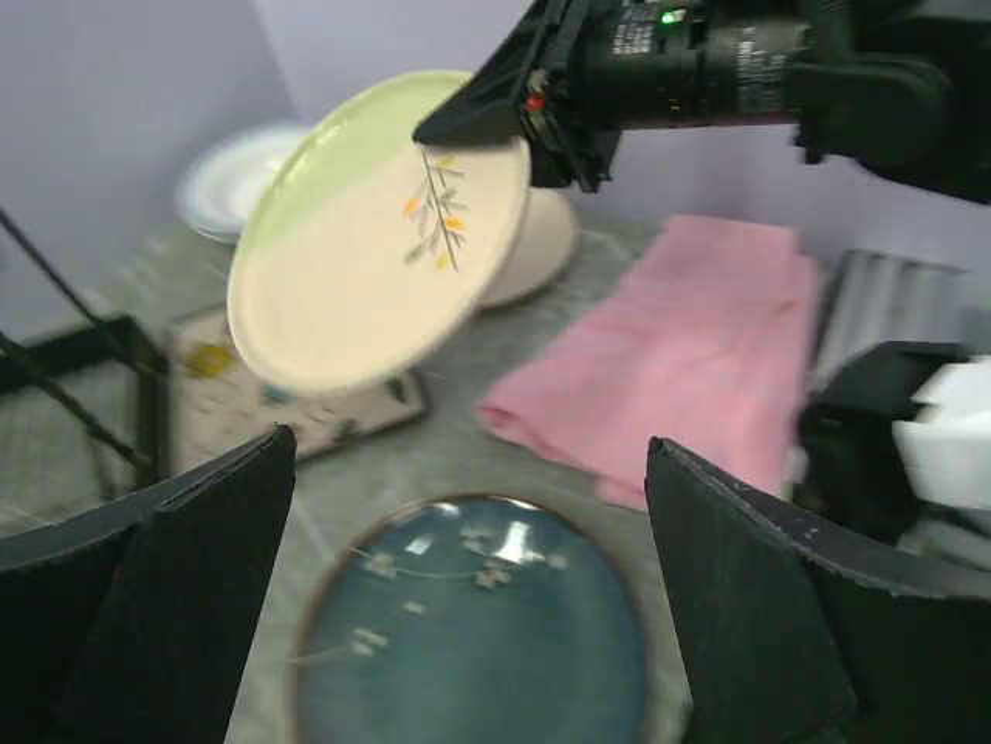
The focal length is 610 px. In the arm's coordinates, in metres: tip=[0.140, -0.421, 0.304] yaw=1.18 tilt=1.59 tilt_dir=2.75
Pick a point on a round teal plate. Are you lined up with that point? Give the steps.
Round teal plate: pixel (480, 636)
Where the gripper would land if lowered straight down: (535, 706)
Offset right in the picture ≈ -0.033 m
Offset up in the picture ≈ 0.041 m
Picture right, in the arm's axes = (cos(yaw), sin(yaw)) = (cos(1.18), sin(1.18)) = (0.381, 0.925)
Picture up, in the arm's axes = (-sin(yaw), cos(yaw)) = (-0.925, 0.381)
Move = offset right · picture right + offset up · picture up = -0.033 · (0.381, 0.925) + 0.041 · (-0.925, 0.381) = (-0.050, -0.015) m
New position = tip + move = (0.140, -0.421) + (-0.050, -0.015) = (0.090, -0.436) m
Distance to move = √((-0.050)² + (-0.015)²) = 0.052 m
Lined up (within 0.02 m)? 0.052 ≥ 0.02, so no
